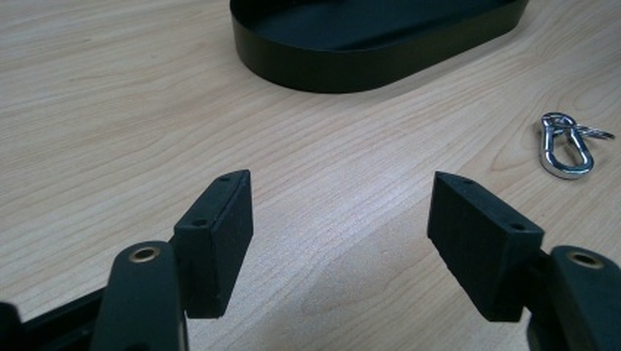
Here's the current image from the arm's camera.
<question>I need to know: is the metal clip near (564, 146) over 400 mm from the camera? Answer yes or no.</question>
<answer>no</answer>
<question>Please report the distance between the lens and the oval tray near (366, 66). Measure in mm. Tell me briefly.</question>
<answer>The depth is 207 mm.</answer>
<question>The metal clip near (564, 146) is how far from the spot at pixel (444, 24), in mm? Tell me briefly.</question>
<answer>Estimated: 162 mm.</answer>
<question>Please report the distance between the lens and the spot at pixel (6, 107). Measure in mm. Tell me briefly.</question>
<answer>The spot at pixel (6, 107) sits about 203 mm away.</answer>
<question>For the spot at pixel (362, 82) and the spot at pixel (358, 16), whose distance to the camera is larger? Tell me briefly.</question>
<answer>The spot at pixel (358, 16).</answer>
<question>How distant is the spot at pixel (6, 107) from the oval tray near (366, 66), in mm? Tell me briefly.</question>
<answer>roughly 233 mm</answer>
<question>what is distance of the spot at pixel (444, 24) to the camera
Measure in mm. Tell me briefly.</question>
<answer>Roughly 289 mm from the viewpoint.</answer>
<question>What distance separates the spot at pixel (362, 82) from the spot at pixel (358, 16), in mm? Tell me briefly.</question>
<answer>I get 115 mm.</answer>
